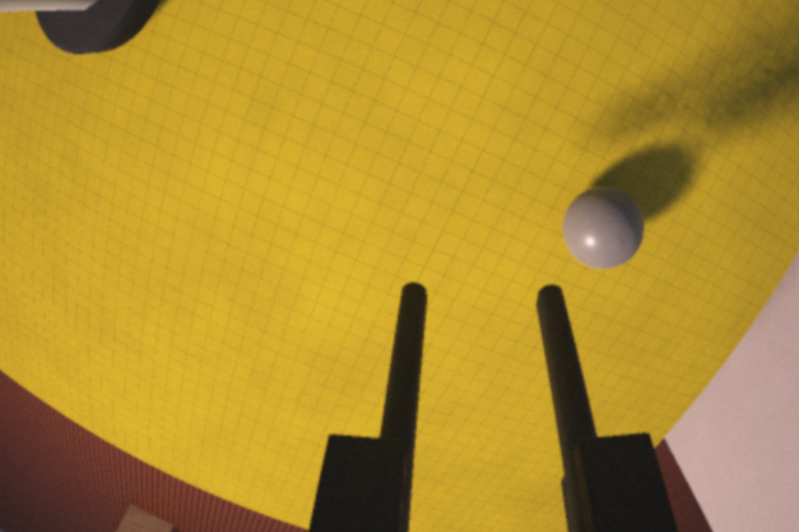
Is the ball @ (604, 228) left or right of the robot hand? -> Right.
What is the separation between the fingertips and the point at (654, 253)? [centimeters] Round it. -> 13 centimeters.
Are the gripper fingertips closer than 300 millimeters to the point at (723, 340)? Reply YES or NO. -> YES.
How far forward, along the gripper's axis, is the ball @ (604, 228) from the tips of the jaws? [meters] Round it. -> 0.04 meters.
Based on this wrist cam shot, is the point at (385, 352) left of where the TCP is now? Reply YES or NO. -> YES.
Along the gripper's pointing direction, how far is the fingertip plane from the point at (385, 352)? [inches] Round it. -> 2 inches.
